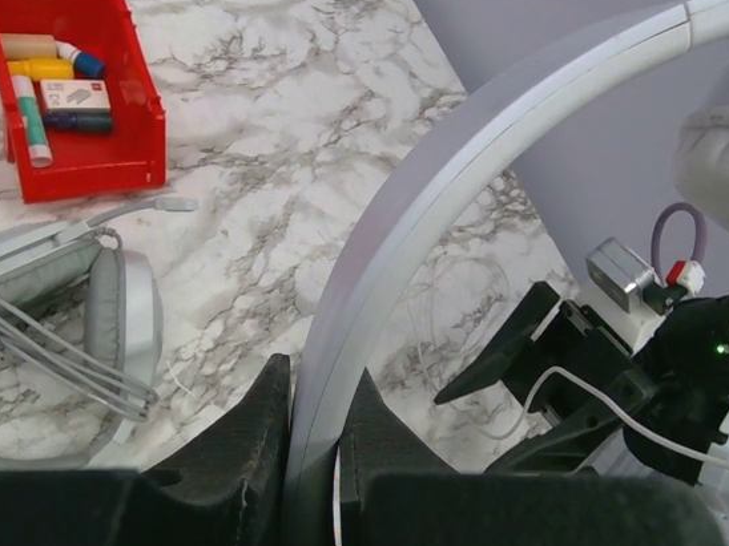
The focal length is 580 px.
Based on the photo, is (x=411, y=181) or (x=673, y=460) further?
(x=673, y=460)

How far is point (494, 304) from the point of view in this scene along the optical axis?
0.743 metres

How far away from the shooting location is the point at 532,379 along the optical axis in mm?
465

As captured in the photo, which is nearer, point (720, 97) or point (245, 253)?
point (720, 97)

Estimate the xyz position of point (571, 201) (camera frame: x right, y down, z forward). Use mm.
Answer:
(298, -103, 843)

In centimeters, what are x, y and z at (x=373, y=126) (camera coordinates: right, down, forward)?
(1.0, -18.4, 73.6)

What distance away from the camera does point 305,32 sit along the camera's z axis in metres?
0.731

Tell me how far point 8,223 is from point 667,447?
0.557 m

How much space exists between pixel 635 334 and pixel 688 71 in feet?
1.440

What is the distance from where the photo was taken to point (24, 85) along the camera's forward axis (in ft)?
1.656

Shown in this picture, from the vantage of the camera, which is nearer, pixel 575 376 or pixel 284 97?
pixel 575 376

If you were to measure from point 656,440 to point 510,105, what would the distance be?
1.364 feet

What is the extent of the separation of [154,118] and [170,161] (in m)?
0.082

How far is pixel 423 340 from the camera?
0.665 metres

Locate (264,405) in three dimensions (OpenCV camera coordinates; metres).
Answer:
(-0.018, 0.024, 0.104)

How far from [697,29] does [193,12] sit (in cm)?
66.7

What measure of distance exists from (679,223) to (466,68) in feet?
1.212

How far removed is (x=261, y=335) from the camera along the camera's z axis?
564 mm

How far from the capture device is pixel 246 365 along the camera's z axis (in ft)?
1.790

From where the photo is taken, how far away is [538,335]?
45.2cm

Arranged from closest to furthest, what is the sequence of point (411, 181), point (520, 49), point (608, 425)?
point (411, 181), point (608, 425), point (520, 49)

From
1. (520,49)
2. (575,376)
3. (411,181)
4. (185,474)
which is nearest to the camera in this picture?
(185,474)

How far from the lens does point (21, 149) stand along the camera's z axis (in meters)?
0.443
